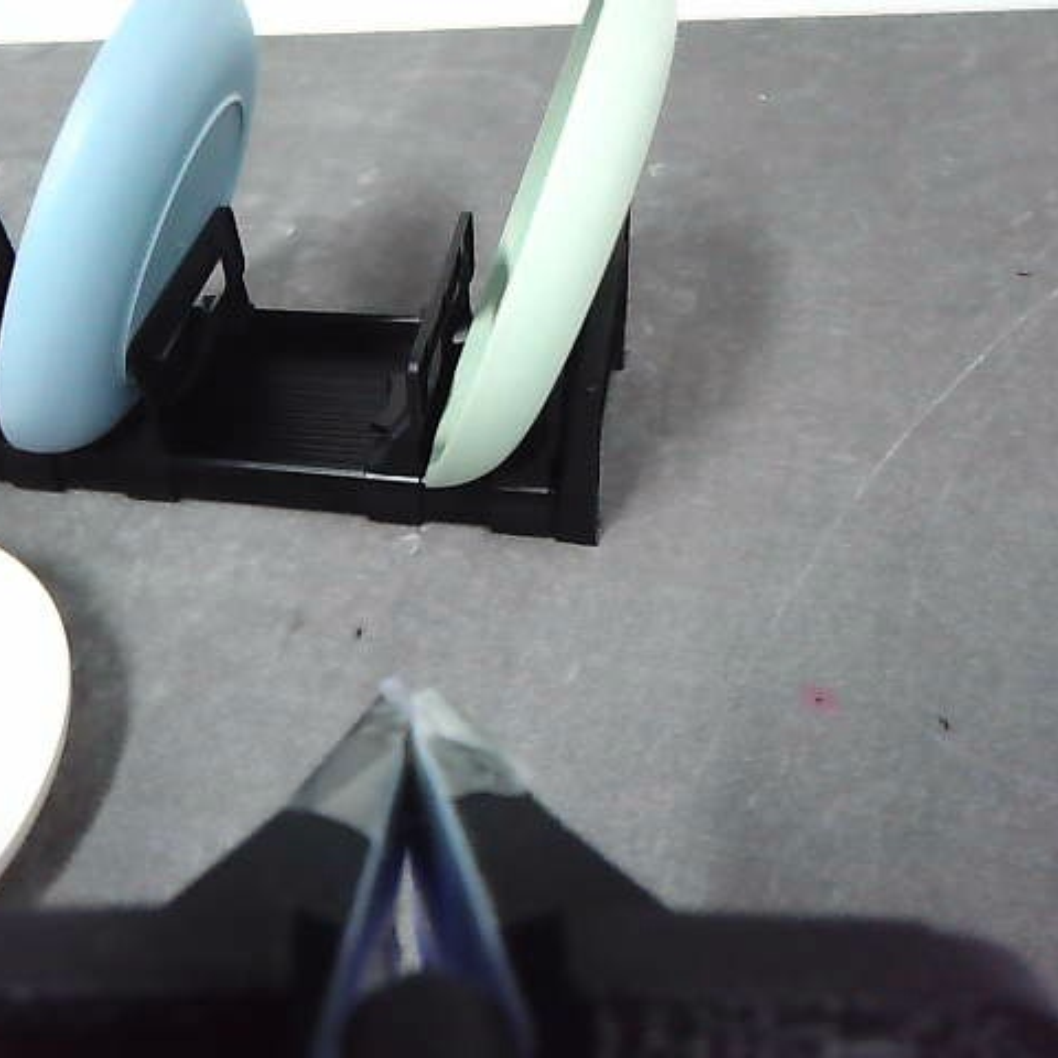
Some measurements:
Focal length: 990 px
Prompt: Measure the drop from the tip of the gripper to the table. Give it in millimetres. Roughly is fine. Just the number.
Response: 181

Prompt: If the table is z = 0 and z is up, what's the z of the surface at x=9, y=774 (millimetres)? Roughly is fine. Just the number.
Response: 17

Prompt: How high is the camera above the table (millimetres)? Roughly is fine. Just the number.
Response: 297

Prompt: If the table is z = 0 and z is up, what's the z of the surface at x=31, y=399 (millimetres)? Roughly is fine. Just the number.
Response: 89

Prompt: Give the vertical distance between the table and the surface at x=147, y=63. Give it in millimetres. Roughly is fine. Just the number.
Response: 174

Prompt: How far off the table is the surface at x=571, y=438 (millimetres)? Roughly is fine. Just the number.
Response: 53

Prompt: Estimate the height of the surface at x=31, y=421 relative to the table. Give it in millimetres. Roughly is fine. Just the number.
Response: 76

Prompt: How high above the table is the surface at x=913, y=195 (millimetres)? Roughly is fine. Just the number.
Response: 0

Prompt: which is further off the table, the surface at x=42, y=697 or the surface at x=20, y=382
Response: surface at x=20, y=382

